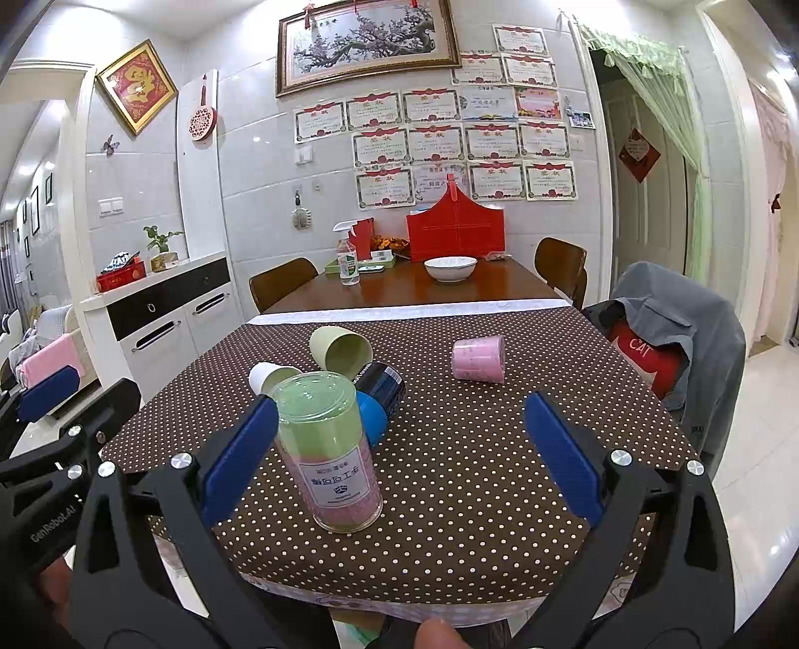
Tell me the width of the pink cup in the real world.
7 cm

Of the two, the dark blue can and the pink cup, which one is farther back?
the pink cup

